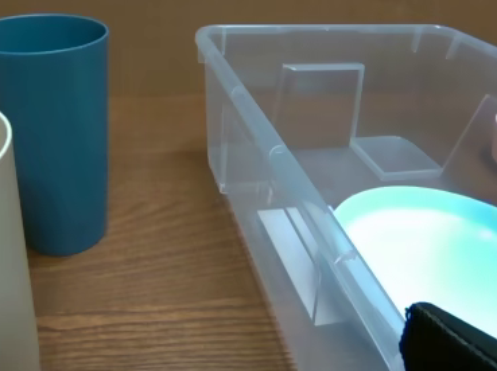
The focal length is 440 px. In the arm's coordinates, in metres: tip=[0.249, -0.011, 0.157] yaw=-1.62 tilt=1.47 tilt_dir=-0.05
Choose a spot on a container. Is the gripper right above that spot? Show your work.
Container: pixel (356, 108)
Spot straight below the gripper: below the picture
Offset right in the picture ≈ 0.180 m
Offset up in the picture ≈ 0.361 m
Picture right, in the arm's axes = (cos(yaw), sin(yaw)) = (cos(-1.62), sin(-1.62)) = (-0.049, -0.999)
Picture up, in the arm's axes = (-sin(yaw), cos(yaw)) = (0.999, -0.049)
Move = offset right × picture right + offset up × picture up = 0.180 × (-0.049, -0.999) + 0.361 × (0.999, -0.049) = (0.352, -0.198) m
New position = tip + move = (0.249, -0.011) + (0.352, -0.198) = (0.601, -0.209) m
Distance to move = √(0.352² + (-0.198)²) = 0.404 m
Lined up (within 0.02 m)? 0.404 ≥ 0.02, so no
